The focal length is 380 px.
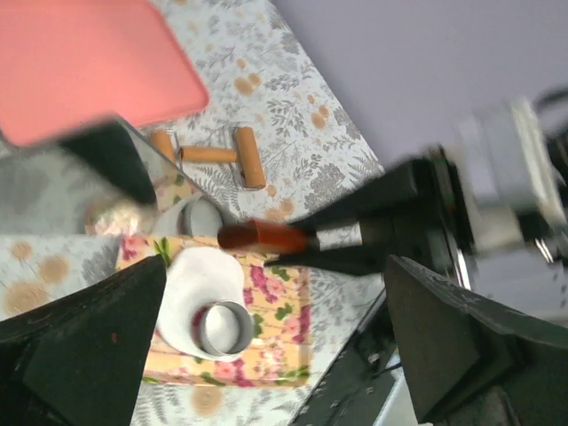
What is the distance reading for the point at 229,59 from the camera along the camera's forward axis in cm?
71.8

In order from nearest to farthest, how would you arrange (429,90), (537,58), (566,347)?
(566,347) < (537,58) < (429,90)

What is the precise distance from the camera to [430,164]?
206 millimetres

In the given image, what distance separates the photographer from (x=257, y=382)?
1.685 feet

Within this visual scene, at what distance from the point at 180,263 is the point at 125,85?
278 mm

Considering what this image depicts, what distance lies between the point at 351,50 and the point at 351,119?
0.150 meters

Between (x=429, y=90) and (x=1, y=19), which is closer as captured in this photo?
(x=1, y=19)

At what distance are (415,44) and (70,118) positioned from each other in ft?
2.082

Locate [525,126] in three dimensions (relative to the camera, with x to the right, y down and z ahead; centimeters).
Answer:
(9.3, -3.3, 14.7)

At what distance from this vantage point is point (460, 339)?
0.287 ft

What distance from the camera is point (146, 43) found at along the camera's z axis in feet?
2.002

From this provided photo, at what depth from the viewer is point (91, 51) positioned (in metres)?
0.547

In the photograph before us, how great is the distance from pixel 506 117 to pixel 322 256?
12.9cm

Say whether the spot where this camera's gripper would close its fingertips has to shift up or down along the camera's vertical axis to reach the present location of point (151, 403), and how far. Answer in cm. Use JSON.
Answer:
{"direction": "down", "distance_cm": 19.9}

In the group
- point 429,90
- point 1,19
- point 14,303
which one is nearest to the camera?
point 14,303

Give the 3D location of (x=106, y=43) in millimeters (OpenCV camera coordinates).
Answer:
(-265, -254, 566)

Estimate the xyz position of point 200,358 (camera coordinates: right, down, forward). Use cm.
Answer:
(-10.7, 18.4, 48.1)

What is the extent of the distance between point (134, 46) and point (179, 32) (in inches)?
4.12

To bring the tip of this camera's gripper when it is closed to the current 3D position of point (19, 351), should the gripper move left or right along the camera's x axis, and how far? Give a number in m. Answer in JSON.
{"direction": "left", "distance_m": 0.043}

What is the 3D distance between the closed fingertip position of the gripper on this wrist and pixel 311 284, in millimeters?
504

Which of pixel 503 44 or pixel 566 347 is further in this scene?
pixel 503 44

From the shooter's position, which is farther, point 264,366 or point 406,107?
point 406,107

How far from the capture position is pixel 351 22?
31.76 inches

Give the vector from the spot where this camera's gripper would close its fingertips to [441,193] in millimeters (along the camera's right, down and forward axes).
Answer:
(87, -31, 53)

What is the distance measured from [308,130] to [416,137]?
25.0 centimetres

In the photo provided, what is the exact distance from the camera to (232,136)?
654mm

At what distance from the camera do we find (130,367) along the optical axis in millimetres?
112
